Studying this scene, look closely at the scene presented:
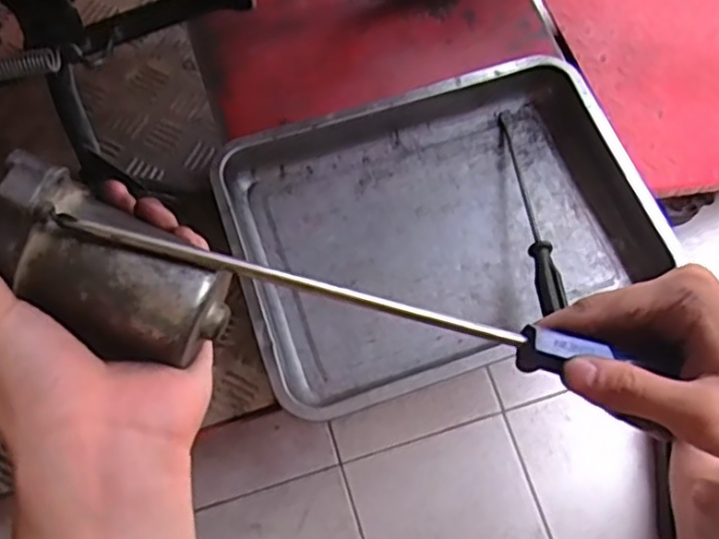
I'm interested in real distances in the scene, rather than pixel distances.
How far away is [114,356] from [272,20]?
58.5 centimetres

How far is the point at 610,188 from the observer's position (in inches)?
26.62

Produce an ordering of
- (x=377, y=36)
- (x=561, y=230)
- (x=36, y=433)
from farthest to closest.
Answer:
1. (x=377, y=36)
2. (x=561, y=230)
3. (x=36, y=433)

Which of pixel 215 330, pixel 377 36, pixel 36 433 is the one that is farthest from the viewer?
pixel 377 36

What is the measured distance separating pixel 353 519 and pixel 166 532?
0.564m

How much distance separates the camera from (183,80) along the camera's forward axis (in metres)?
0.747

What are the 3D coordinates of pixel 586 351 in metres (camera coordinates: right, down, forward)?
(0.096, 0.035, 0.292)

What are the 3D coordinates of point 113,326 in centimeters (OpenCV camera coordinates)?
(-9.3, 2.1, 26.2)

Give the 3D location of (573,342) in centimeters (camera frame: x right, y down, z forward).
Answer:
(9.1, 3.1, 29.2)

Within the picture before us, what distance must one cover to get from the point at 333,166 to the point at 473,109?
0.164 m

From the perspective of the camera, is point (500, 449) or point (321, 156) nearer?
point (321, 156)

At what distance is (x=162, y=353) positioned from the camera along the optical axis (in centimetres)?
26.5

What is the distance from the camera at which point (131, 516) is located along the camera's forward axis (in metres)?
0.231

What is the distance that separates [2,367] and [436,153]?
551 mm

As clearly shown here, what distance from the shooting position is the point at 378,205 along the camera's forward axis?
0.701 metres

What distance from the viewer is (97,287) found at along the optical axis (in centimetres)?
25.8

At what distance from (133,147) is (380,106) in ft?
0.861

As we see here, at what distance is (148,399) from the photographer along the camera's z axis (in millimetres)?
247

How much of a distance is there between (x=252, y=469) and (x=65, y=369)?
1.886 feet

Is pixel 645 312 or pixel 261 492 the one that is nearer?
pixel 645 312

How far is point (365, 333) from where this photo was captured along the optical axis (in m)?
0.646

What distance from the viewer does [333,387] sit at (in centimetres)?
62.7
